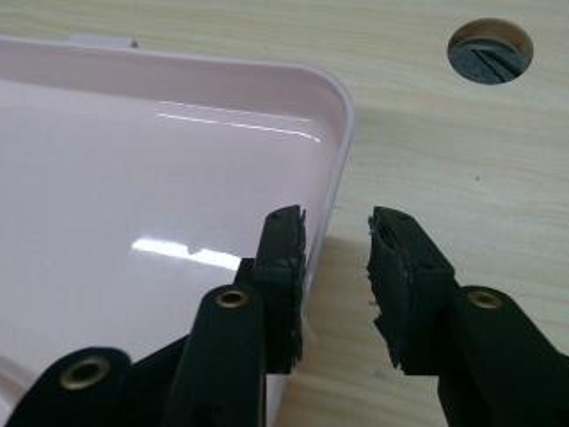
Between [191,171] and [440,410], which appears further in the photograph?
[191,171]

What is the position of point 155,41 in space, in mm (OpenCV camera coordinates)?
(-97, -130, 295)

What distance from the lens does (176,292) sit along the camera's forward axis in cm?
19.2

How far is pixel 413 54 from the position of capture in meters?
0.244

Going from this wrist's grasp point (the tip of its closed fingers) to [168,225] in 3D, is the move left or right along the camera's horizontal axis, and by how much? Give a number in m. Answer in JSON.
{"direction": "left", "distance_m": 0.075}

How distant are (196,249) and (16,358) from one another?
0.105 metres

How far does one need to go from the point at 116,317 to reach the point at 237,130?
0.113 metres

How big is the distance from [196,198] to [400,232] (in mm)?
138

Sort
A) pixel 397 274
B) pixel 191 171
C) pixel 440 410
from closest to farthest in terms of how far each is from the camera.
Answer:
1. pixel 397 274
2. pixel 440 410
3. pixel 191 171

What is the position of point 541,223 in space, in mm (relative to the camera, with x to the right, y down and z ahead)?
(135, 5, 196)

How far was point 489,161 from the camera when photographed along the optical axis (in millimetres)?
212

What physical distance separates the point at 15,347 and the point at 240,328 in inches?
7.67

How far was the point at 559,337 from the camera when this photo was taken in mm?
178

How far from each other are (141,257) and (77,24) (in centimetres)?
23.1

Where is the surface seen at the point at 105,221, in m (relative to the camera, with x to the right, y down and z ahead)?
(-0.096, 0.004, 0.213)

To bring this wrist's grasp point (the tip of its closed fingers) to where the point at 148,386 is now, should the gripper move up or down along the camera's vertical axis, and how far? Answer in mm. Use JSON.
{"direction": "down", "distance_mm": 21}

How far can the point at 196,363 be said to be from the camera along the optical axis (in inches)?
2.22

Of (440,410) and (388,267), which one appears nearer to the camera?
(388,267)

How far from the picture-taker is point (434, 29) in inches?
9.71

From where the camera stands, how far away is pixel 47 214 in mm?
222

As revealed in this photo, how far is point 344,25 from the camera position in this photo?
0.863 feet

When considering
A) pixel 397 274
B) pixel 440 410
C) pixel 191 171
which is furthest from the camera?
pixel 191 171

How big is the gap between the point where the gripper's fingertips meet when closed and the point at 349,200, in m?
0.115

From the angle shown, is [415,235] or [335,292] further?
[335,292]

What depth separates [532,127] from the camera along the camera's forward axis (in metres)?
0.212

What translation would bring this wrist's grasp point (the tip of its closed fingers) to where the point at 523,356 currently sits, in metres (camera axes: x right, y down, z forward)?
(0.021, 0.015, -0.057)

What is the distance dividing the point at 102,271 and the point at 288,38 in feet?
0.632
